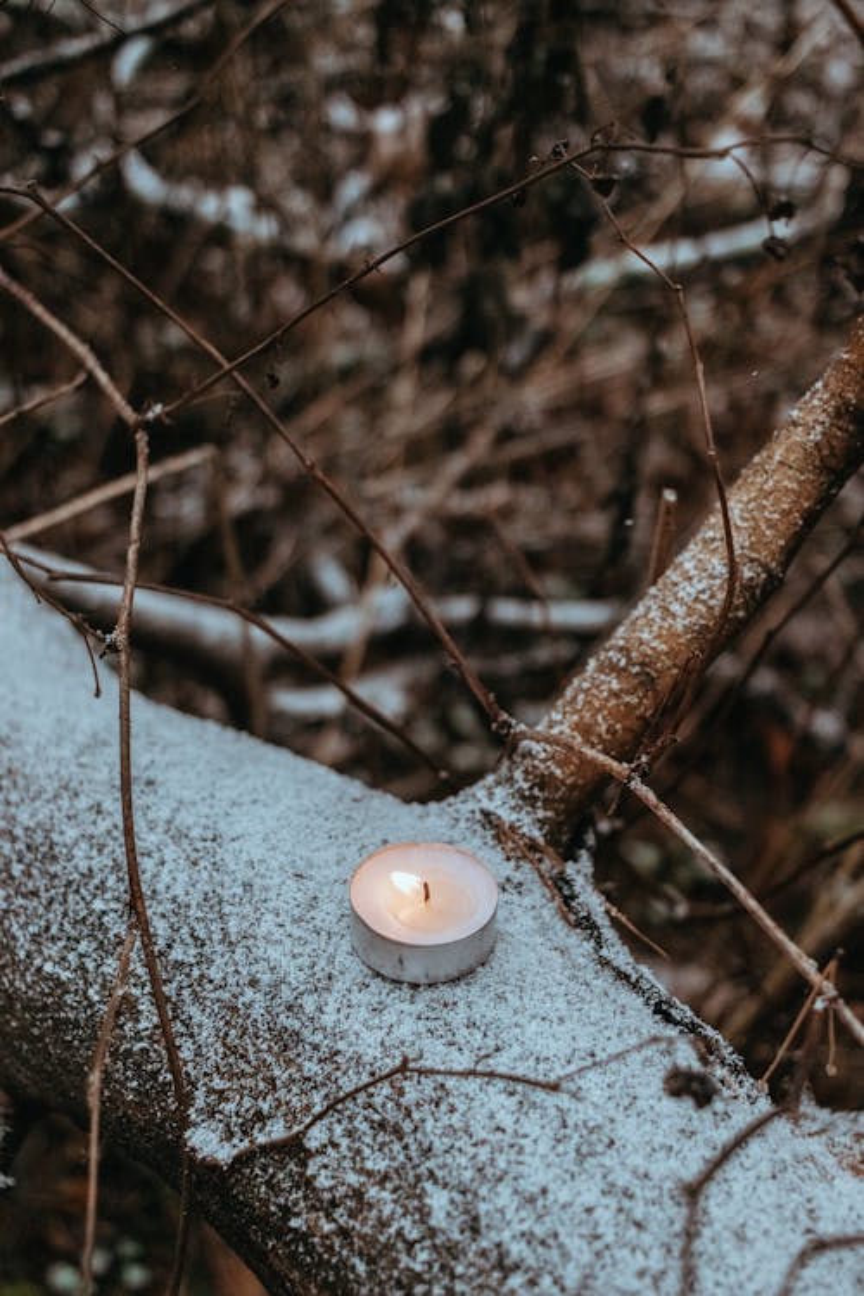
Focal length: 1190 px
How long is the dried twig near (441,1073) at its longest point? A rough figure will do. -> 117 millimeters
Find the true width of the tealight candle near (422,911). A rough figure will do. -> 38 millimeters
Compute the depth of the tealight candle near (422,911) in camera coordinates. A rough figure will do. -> 315 millimeters
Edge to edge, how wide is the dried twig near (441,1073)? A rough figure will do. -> 3 millimeters
